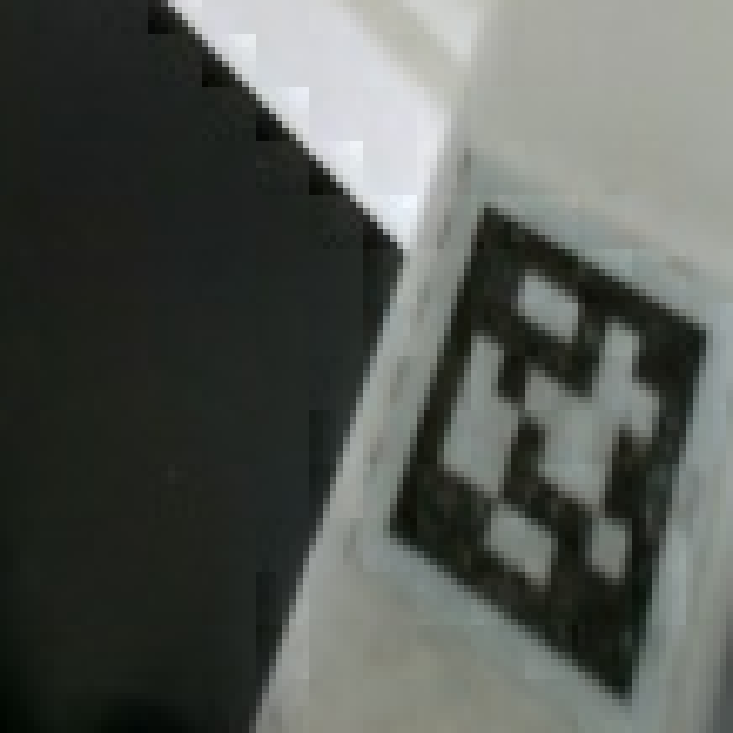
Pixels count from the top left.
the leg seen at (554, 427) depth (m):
0.08
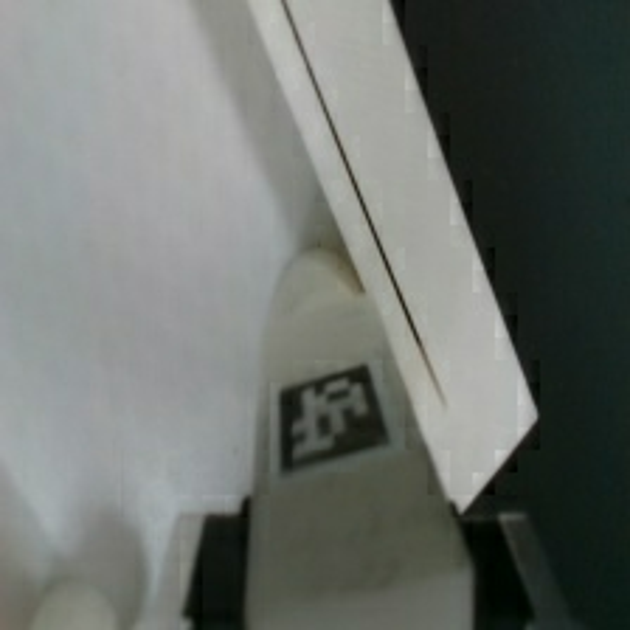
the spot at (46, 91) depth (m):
0.14
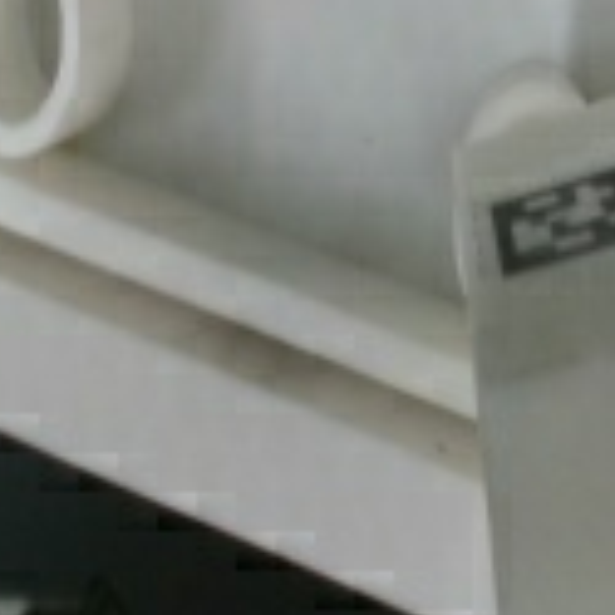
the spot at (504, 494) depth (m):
0.09
